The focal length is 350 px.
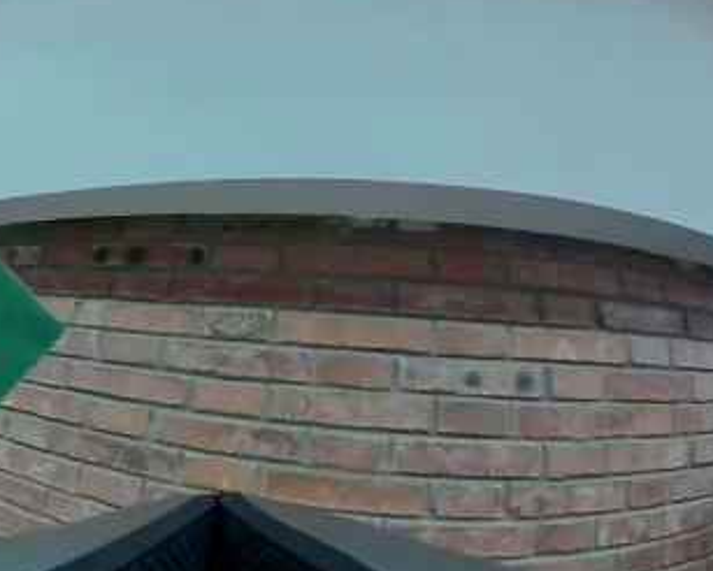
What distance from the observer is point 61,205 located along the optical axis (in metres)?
0.45

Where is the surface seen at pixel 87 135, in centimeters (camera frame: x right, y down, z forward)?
(-41.6, -26.8, 44.7)

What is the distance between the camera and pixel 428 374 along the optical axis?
52.5 cm

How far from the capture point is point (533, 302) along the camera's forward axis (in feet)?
1.93

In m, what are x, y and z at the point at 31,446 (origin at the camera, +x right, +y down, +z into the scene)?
(-0.530, 0.273, 0.381)

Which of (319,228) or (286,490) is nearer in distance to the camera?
(286,490)

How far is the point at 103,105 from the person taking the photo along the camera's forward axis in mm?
472

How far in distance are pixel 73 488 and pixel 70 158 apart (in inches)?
21.83

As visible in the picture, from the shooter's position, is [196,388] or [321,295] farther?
[321,295]

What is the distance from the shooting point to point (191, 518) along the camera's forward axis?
76mm

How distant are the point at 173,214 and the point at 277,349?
12.19 inches

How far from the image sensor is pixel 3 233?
50.8 cm

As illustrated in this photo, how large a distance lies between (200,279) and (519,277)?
0.52 metres

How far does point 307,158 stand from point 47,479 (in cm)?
65.5

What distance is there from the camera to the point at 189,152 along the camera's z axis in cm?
44.9

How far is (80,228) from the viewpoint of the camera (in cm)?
53.3

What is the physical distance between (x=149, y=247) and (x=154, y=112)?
0.749 feet

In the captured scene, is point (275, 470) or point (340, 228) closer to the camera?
point (275, 470)

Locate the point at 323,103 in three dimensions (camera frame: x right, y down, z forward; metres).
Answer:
(-0.034, -0.266, 0.501)

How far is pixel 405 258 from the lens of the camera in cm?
58.1

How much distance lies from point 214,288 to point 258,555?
1.633ft
